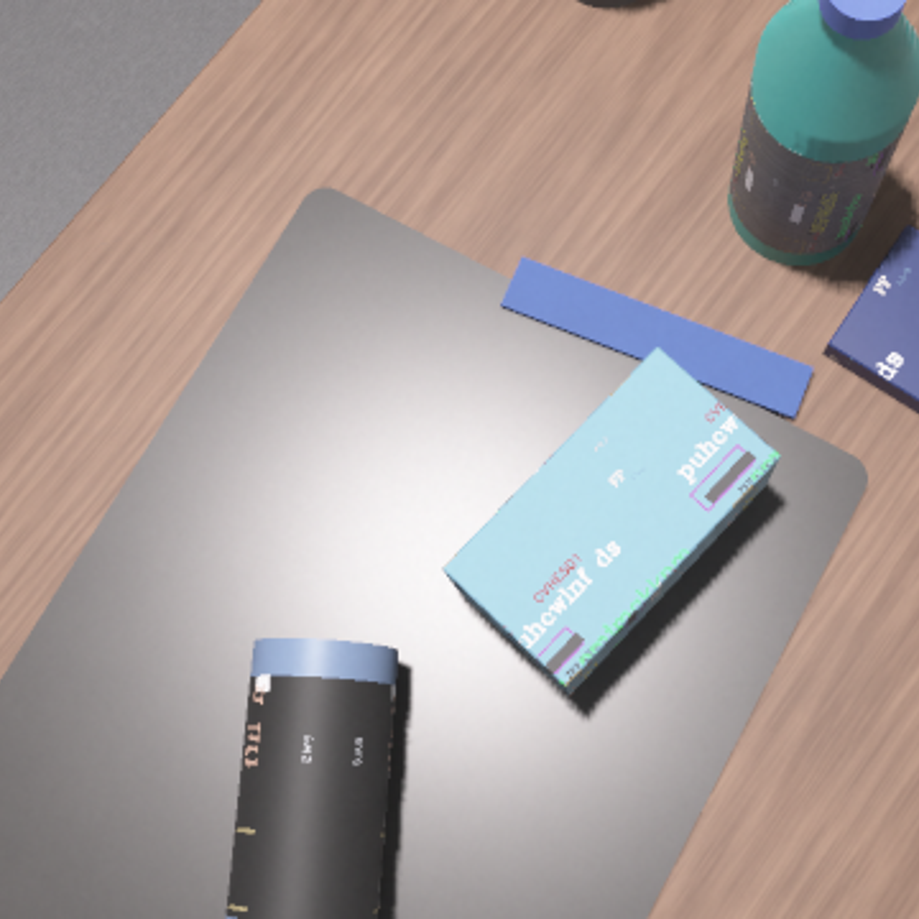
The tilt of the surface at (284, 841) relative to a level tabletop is 7°.
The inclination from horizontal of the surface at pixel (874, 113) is 62°.
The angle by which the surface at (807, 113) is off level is 63°.
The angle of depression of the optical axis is 76°.
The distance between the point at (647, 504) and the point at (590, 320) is 0.11m.
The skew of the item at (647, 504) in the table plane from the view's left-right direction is 46°.
